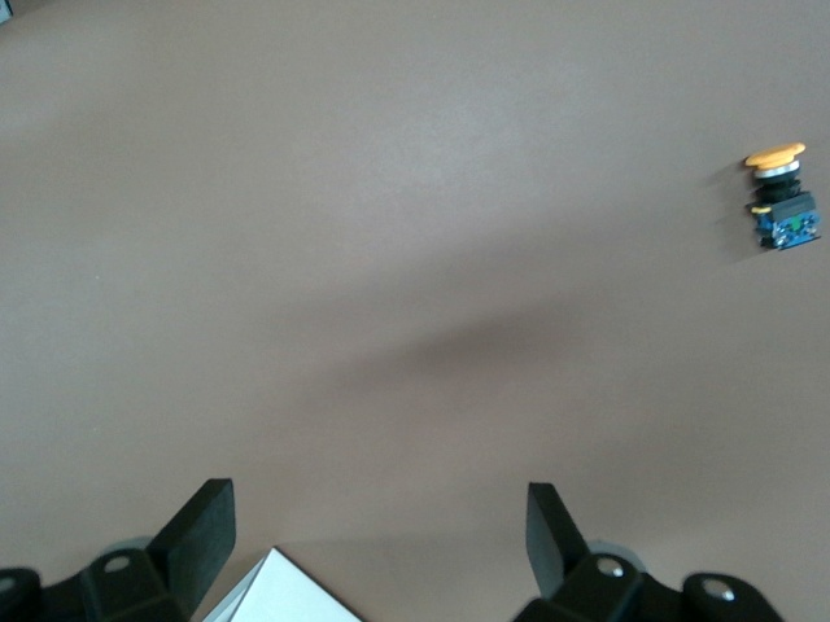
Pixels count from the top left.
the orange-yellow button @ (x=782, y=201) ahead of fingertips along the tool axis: 25cm
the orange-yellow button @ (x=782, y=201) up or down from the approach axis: up
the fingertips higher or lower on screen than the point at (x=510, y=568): higher
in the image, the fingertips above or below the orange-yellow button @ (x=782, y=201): below
